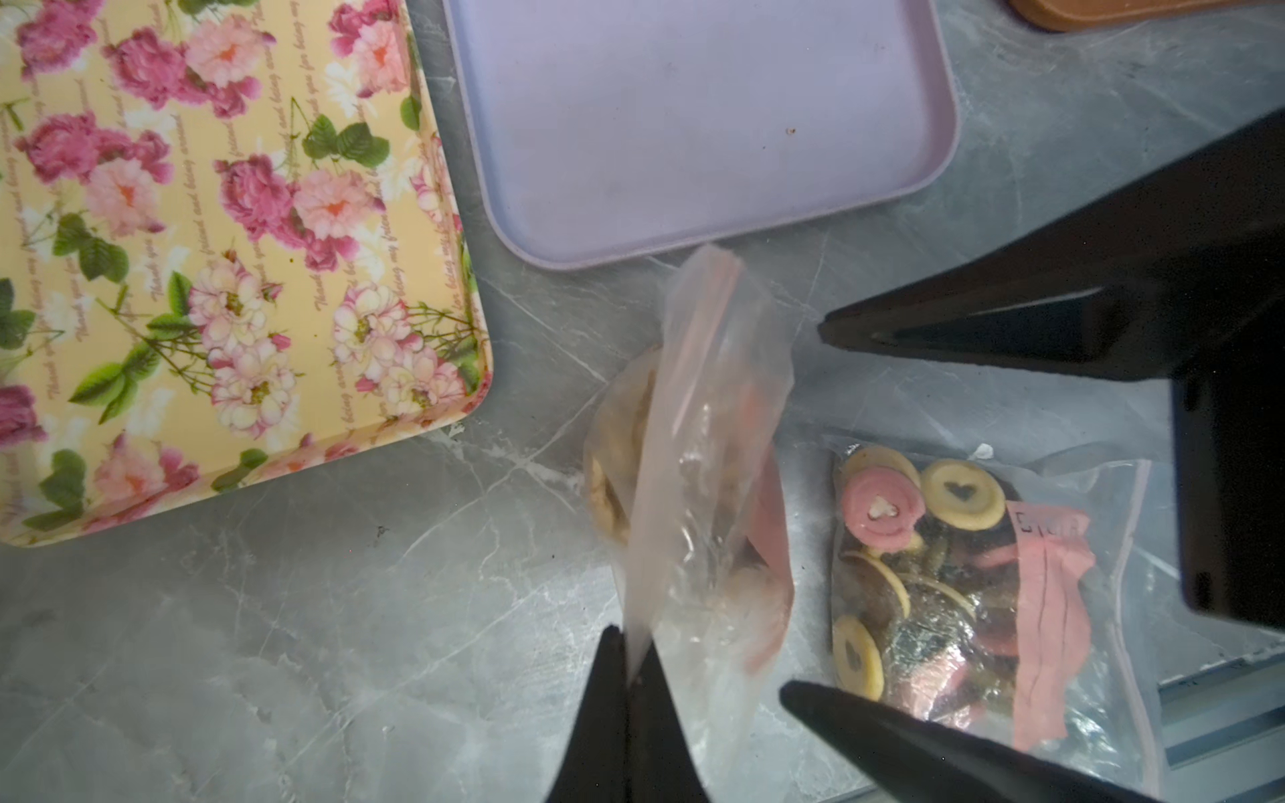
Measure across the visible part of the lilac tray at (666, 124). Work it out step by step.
Actual size ≈ 22.7 cm
Edges: (471, 134), (957, 134)
Size in pixels = 957 - 471 = 486 px
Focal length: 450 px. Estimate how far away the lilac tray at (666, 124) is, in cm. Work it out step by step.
Depth = focal length · actual size / size in pixels = 450 · 22.7 / 486 = 21.0 cm
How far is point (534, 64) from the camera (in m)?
0.210
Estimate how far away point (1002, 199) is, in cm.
22.1
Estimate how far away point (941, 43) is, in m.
0.209
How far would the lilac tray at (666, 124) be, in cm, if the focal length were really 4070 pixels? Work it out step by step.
Depth = focal length · actual size / size in pixels = 4070 · 22.7 / 486 = 190.1 cm
